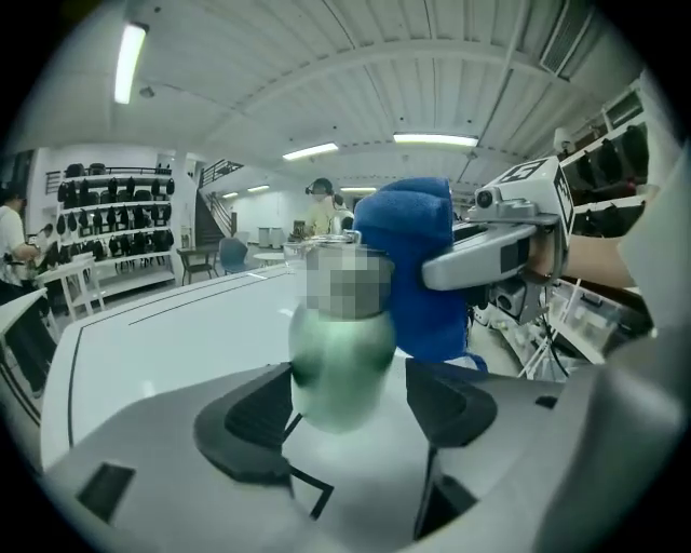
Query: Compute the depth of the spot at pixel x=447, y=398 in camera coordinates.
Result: Looks like 0.06 m.
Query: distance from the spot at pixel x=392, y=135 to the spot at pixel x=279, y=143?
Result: Best guess: 2.28 m.
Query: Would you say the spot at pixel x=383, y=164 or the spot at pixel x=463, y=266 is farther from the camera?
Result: The farther one is the spot at pixel x=383, y=164.
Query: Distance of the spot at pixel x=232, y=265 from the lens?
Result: The camera is 1.97 m from the spot at pixel x=232, y=265.
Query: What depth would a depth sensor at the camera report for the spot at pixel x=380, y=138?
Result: I'd say 2.45 m.
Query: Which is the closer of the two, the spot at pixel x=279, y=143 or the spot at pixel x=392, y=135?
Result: The spot at pixel x=392, y=135 is closest.
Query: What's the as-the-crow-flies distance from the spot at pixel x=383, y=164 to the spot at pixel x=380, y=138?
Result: roughly 1.12 m
